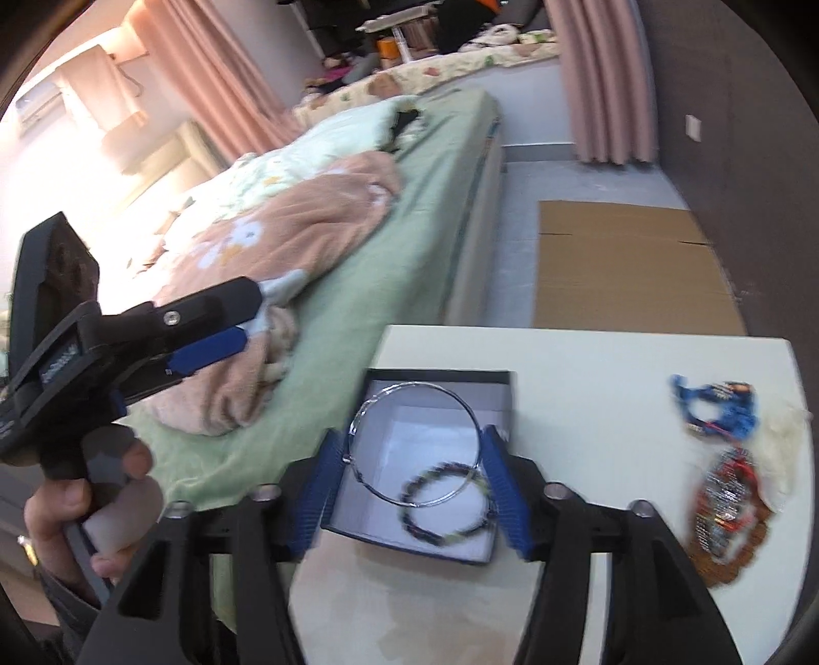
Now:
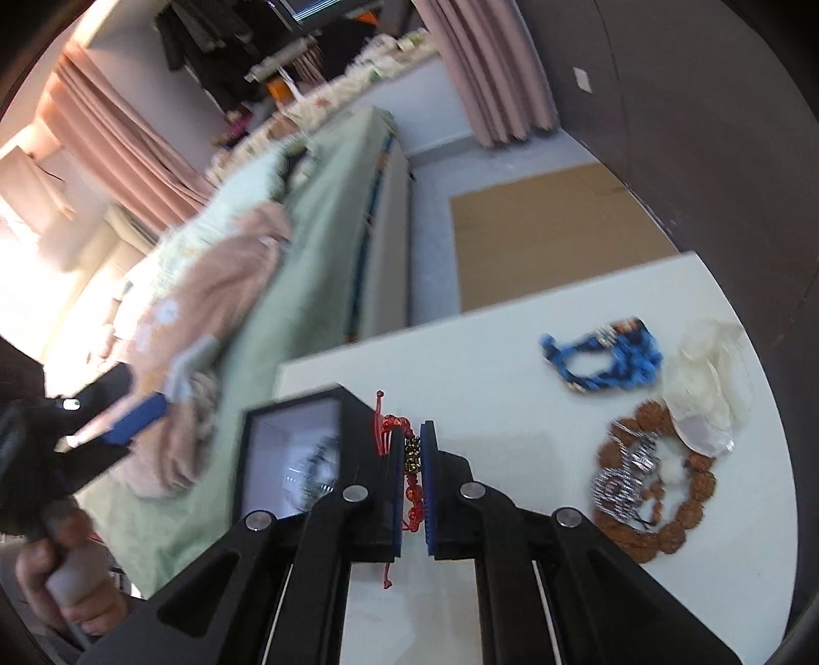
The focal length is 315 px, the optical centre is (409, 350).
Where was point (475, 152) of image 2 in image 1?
[570, 163]
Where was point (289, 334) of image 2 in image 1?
[396, 293]
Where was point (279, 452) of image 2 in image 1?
[385, 422]
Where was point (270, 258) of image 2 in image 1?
[377, 207]
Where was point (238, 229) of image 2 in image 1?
[341, 170]
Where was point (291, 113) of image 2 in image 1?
[397, 74]
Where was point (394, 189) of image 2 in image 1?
[492, 176]
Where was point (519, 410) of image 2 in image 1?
[647, 435]
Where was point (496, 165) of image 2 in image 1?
[588, 182]
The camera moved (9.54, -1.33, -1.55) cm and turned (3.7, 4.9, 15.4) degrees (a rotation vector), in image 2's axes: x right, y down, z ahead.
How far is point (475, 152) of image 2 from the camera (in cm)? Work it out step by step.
Same point in image 1: (570, 163)
Lens distortion: too large to triangulate
Depth ≈ 136.6 cm
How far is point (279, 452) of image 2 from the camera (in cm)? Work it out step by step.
Same point in image 1: (385, 422)
Lens distortion: too large to triangulate
Depth ≈ 25.8 cm
